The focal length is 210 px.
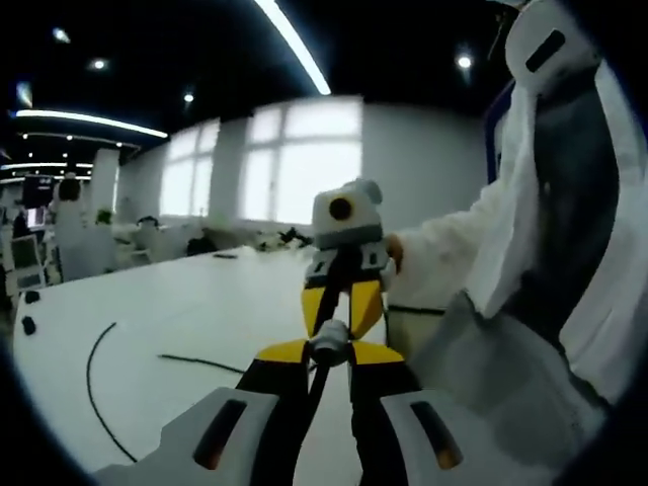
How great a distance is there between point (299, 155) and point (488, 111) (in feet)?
8.291

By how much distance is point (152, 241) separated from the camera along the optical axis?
204.9 centimetres

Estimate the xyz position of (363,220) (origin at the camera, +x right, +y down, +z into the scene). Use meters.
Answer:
(0.039, -0.026, 0.223)

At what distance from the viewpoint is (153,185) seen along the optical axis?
3.040m

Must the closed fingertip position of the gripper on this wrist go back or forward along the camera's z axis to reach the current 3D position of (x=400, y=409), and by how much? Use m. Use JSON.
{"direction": "back", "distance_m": 0.067}

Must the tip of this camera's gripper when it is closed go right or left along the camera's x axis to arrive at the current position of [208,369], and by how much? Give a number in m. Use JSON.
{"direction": "left", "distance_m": 0.240}

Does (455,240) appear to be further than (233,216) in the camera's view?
No

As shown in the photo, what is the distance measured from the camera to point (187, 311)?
53.2 centimetres

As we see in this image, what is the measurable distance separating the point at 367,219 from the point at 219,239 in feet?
8.495

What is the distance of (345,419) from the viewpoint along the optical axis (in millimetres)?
258

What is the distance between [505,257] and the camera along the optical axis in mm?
165

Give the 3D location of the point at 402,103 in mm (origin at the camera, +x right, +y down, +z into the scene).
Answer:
(910, -1703, 2064)

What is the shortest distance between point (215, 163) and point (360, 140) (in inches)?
82.59

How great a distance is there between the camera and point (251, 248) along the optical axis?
1.697 m

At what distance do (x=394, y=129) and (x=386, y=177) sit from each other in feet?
2.019

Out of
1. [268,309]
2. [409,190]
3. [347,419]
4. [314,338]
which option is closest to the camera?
[314,338]

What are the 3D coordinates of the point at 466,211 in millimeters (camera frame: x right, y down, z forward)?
(1586, -385, 2053)

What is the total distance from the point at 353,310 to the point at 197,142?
3.771m

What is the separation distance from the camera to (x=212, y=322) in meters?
0.508

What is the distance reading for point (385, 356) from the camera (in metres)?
0.087

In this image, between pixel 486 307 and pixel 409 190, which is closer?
pixel 486 307

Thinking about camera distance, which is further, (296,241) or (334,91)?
(334,91)

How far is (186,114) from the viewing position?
105.83 inches

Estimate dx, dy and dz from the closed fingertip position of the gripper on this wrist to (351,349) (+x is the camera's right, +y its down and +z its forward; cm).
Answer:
(0.9, -0.5, -1.5)

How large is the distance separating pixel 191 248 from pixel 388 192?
2.001 meters

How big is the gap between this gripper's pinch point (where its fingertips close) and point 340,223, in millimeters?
138

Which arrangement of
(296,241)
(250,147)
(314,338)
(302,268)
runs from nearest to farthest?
1. (314,338)
2. (302,268)
3. (296,241)
4. (250,147)
